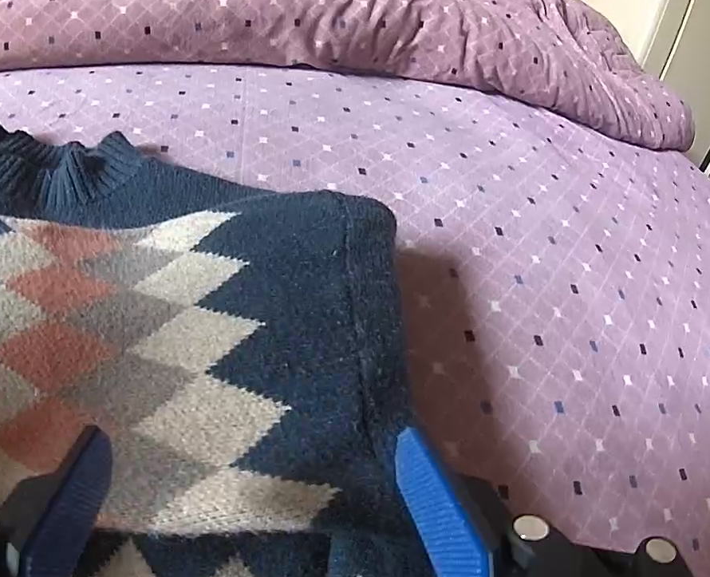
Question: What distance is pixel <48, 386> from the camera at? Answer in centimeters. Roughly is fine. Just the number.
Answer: 17

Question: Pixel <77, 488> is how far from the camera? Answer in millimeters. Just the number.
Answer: 81

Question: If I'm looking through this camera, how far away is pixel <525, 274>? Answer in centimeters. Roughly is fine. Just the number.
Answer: 35

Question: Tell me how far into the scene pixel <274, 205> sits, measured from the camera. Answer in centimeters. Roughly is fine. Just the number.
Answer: 27

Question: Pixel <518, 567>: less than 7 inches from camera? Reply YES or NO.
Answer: YES

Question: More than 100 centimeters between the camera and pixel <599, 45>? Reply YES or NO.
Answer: NO

